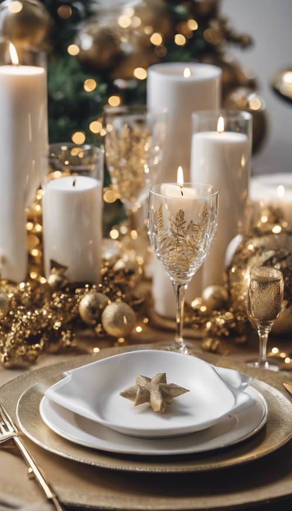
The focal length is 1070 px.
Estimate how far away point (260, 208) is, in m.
1.260
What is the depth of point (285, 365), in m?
1.080
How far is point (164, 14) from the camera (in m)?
1.682
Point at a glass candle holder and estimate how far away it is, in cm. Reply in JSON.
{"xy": [224, 174], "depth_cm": 116.7}
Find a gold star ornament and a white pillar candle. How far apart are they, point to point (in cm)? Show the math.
Gold star ornament: at (153, 392), depth ≈ 91.9 cm
White pillar candle: at (177, 150), depth ≈ 121.4 cm
Difference across the image ≈ 23.9 cm
Depth difference = 121.4 - 91.9 = 29.5 cm
Straight-line distance = √(difference across the image² + depth difference²) = √(23.9² + 29.5²) = 38.0 cm
